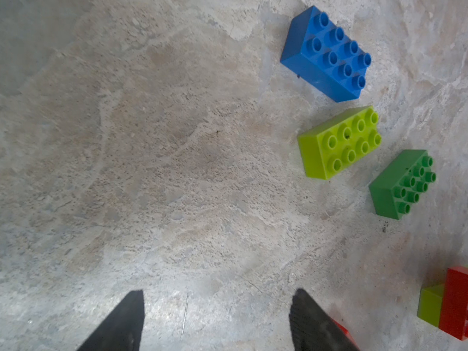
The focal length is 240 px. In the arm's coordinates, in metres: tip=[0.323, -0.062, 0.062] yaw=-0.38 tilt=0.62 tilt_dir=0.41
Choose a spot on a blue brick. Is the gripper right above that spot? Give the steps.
Blue brick: pixel (327, 59)
Going straight down, the gripper lands at: (180, 251)
Gap right in the picture ≈ 0.091 m
Gap up in the picture ≈ 0.110 m
Picture right, in the arm's axes = (cos(yaw), sin(yaw)) = (cos(-0.38), sin(-0.38)) = (0.929, -0.371)
Picture up, in the arm's axes = (-sin(yaw), cos(yaw)) = (0.371, 0.929)
Move = gap right · picture right + gap up · picture up = 0.091 · (0.929, -0.371) + 0.110 · (0.371, 0.929) = (0.125, 0.068) m
New position = tip + move = (0.323, -0.062) + (0.125, 0.068) = (0.448, 0.006) m
Length of the move = √(0.125² + 0.068²) = 0.142 m
Lined up (within 0.02 m)? 0.142 ≥ 0.02, so no
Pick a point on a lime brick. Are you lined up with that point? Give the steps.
Lime brick: pixel (339, 141)
Going straight down, the gripper lands at: (180, 251)
Gap right in the picture ≈ 0.109 m
Gap up in the picture ≈ 0.061 m
Picture right, in the arm's axes = (cos(yaw), sin(yaw)) = (cos(-0.38), sin(-0.38)) = (0.929, -0.371)
Picture up, in the arm's axes = (-sin(yaw), cos(yaw)) = (0.371, 0.929)
Move = gap right · picture right + gap up · picture up = 0.109 · (0.929, -0.371) + 0.061 · (0.371, 0.929) = (0.124, 0.016) m
New position = tip + move = (0.323, -0.062) + (0.124, 0.016) = (0.447, -0.046) m
Length of the move = √(0.124² + 0.016²) = 0.125 m
Lined up (within 0.02 m)? 0.125 ≥ 0.02, so no
